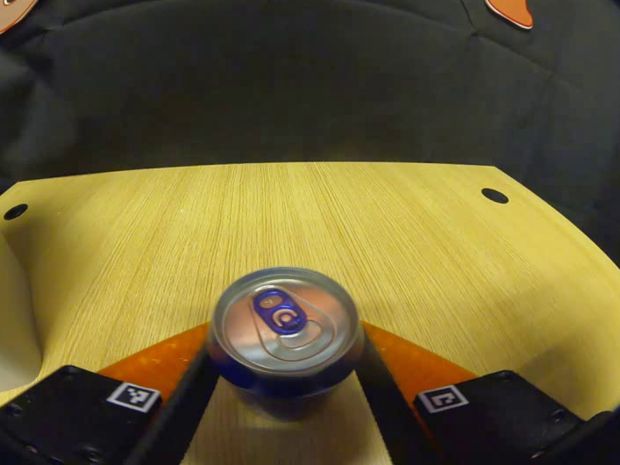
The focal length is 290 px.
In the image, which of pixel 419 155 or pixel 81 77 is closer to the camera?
pixel 81 77

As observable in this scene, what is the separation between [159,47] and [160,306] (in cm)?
38.6

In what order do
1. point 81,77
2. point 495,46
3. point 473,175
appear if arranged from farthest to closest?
point 473,175
point 495,46
point 81,77

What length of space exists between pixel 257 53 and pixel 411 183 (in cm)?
34.1

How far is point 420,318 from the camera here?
0.230 m

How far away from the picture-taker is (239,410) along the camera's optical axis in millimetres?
154

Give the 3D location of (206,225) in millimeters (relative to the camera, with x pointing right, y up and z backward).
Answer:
(-126, 9, -327)

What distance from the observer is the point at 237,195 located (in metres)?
0.389

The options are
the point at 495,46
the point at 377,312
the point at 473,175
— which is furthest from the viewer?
the point at 473,175

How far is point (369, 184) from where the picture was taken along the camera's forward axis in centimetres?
43.9

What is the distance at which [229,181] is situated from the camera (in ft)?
1.388

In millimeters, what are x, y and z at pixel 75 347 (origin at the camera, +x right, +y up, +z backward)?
(-200, -123, -163)

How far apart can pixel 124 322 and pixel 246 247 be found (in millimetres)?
156

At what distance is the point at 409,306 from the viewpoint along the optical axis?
0.243 meters

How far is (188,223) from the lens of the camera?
1.076 ft

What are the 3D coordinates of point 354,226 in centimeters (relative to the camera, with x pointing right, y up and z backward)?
(5.5, 0.7, -34.4)

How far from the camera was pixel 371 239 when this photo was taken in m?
0.323

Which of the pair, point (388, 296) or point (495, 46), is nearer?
point (388, 296)

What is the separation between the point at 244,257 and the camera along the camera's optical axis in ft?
0.941

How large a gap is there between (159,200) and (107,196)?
0.344 ft

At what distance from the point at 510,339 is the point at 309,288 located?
9.21 inches

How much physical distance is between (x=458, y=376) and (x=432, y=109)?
0.484 metres

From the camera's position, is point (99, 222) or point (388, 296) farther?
point (99, 222)
